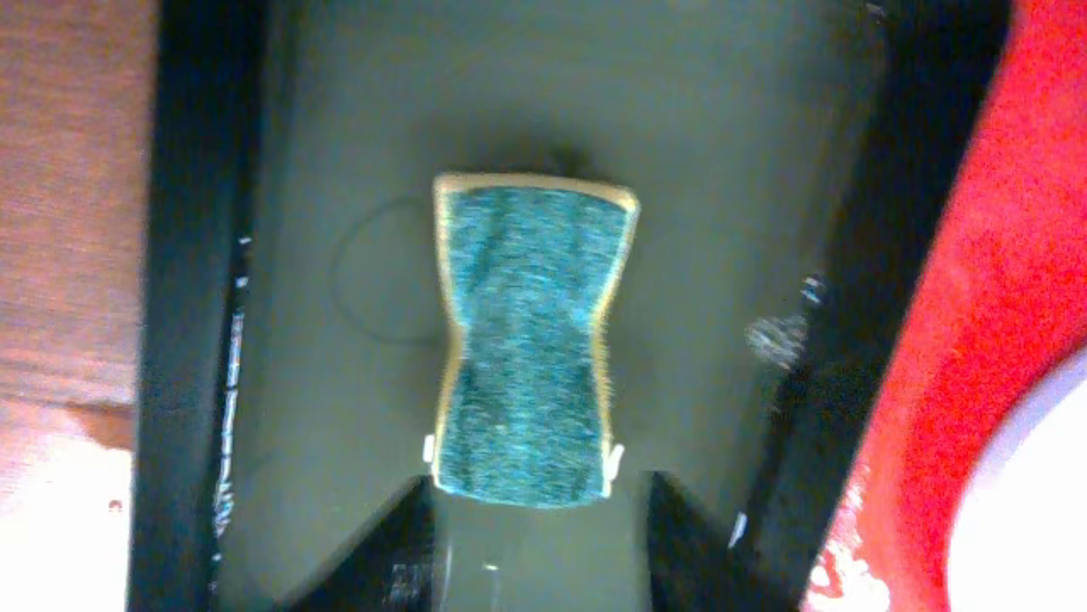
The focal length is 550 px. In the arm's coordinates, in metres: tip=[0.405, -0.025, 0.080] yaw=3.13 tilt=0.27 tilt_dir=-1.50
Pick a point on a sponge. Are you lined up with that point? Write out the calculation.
Sponge: pixel (534, 230)
Going straight down, the gripper lands at: (545, 389)
Offset right in the image ≈ -0.004 m
Offset up in the image ≈ 0.044 m
Image right, in the arm's axes = (cos(yaw), sin(yaw)) = (cos(3.13), sin(3.13)) = (-1.000, 0.012)
Image up, in the arm's axes = (-sin(yaw), cos(yaw)) = (-0.012, -1.000)
Move = offset right × image right + offset up × image up = -0.004 × (-1.000, 0.012) + 0.044 × (-0.012, -1.000) = (0.003, -0.044) m
Goal = tip + move = (0.405, -0.025) + (0.003, -0.044) = (0.408, -0.069) m
Distance to move = √(0.003² + (-0.044)²) = 0.044 m
Lined up (within 0.02 m)? 0.044 ≥ 0.02, so no
